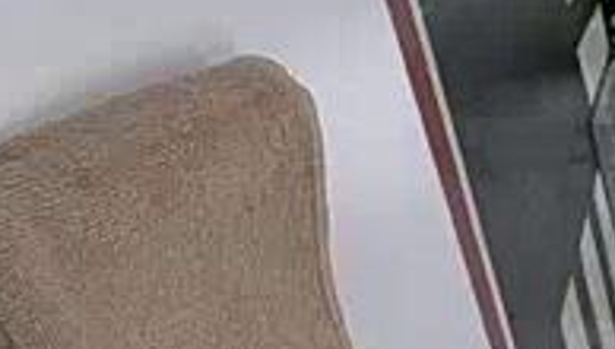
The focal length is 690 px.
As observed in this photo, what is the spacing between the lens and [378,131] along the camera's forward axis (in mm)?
463

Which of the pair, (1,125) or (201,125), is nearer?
(1,125)

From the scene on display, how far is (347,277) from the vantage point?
0.395m

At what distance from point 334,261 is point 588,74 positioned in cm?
675.3

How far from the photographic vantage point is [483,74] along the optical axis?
12.346 ft

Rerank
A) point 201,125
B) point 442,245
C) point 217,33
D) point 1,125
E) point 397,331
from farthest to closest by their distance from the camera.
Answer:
point 442,245, point 397,331, point 217,33, point 201,125, point 1,125

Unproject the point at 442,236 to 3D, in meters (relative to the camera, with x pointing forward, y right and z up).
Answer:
(0.534, 0.098, -0.047)

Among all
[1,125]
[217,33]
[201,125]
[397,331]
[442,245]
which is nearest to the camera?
[1,125]

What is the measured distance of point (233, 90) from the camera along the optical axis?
287 mm

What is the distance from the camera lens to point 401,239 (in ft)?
1.542

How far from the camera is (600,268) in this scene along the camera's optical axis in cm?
566.2

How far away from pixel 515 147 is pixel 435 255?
372.8 centimetres

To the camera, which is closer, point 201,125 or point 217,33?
point 201,125

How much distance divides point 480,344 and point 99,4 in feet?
1.411

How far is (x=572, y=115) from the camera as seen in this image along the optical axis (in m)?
5.668

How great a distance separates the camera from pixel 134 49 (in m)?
0.269

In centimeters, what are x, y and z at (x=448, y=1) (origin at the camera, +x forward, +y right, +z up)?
(345.0, 65.6, 82.6)

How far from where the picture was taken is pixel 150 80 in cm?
27.5

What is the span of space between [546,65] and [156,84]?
17.266ft

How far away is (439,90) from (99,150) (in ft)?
9.759

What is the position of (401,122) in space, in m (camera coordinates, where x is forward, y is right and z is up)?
(0.500, 0.063, 0.036)

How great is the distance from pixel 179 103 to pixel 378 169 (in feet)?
0.715
